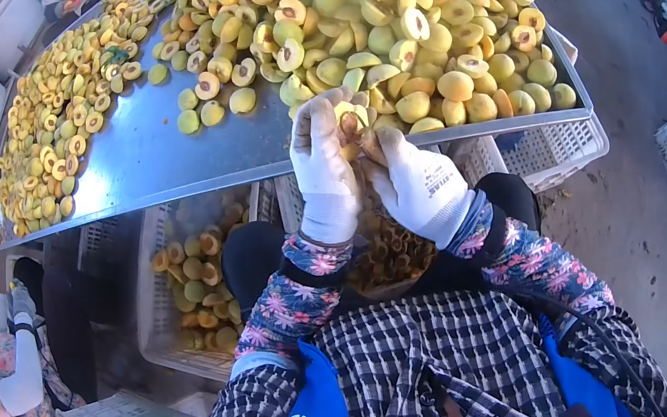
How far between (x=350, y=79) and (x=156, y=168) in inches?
18.24

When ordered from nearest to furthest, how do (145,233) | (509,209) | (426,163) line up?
(426,163), (509,209), (145,233)

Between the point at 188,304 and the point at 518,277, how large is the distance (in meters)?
0.759

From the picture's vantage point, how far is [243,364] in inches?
12.17

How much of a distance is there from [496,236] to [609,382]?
7.73 inches

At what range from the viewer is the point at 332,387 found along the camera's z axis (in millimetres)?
231

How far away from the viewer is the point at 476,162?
757mm

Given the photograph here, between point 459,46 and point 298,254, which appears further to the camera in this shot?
point 459,46

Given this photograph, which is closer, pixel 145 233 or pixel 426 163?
pixel 426 163

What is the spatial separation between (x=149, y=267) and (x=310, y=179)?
2.223 ft

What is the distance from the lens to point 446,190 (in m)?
0.297

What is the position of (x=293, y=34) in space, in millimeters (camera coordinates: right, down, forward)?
(-82, -324, 519)

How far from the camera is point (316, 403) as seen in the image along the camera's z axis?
0.740 ft

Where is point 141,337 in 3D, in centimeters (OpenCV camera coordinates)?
(-51.6, 34.5, 66.6)

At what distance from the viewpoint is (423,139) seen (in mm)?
455

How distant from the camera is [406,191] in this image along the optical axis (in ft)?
0.970

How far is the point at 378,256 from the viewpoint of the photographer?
704mm

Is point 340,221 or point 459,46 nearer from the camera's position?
point 340,221

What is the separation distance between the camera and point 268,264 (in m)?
0.493

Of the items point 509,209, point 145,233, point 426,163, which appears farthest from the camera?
point 145,233

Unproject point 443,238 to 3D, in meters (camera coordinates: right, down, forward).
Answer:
(0.114, 0.032, 0.309)

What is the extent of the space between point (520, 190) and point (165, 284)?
0.887 metres

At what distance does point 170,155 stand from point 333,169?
49.9 centimetres
